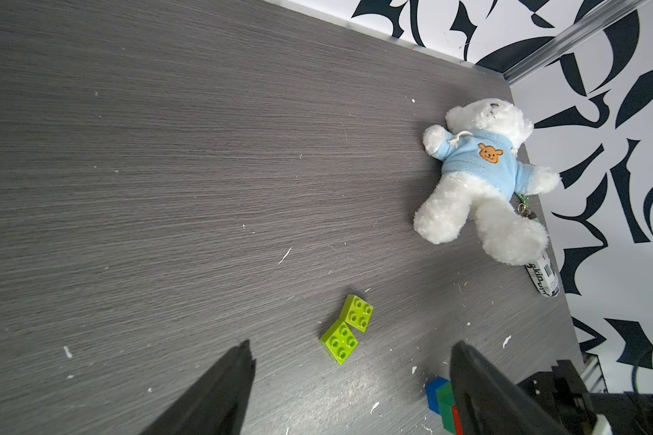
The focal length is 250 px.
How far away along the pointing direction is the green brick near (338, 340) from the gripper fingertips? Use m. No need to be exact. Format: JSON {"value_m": 0.14}
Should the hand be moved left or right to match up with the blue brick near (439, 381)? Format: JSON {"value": "right"}
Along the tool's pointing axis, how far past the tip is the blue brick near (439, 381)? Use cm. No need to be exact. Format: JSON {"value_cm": 16}
